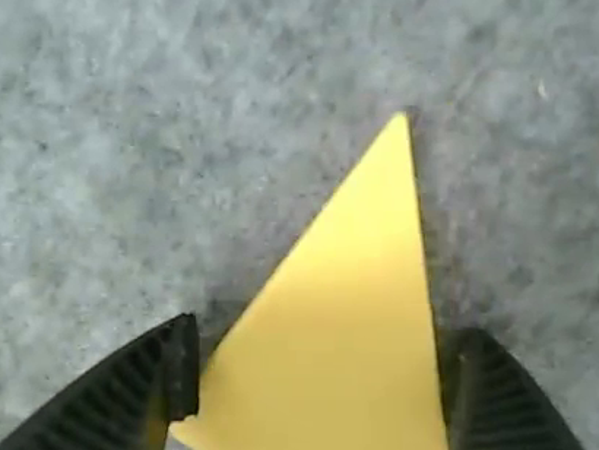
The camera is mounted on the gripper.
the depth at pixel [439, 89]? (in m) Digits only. 0.12
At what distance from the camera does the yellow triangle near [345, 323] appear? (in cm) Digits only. 12
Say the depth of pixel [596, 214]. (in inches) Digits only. 5
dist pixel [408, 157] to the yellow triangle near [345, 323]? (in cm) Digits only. 3
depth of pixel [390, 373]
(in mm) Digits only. 116
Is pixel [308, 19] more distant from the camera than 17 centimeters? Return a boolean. false
